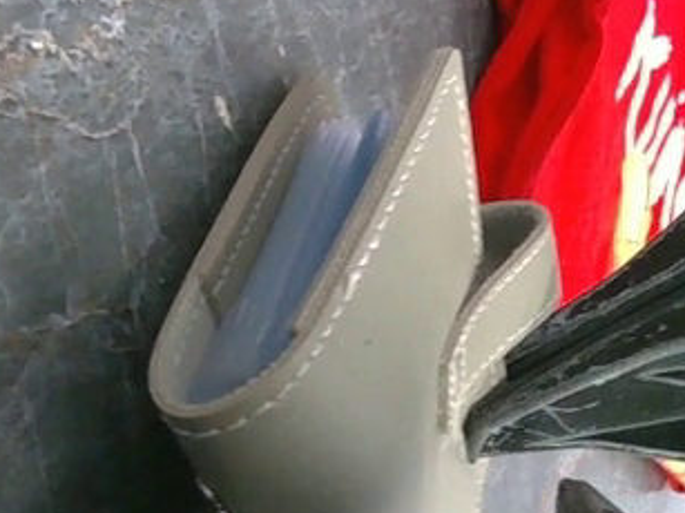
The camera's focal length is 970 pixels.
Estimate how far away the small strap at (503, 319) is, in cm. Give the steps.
True span ≈ 3.6 cm
Endpoints: (489, 385), (530, 203)
Span in pixels = √((530 − 489)² + (385 − 203)²) = 187 px
Depth = focal length × true span / span in pixels = 970 × 3.6 / 187 = 18.7 cm
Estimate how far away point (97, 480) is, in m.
0.124
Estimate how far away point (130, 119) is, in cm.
12.6
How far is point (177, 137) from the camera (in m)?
0.135
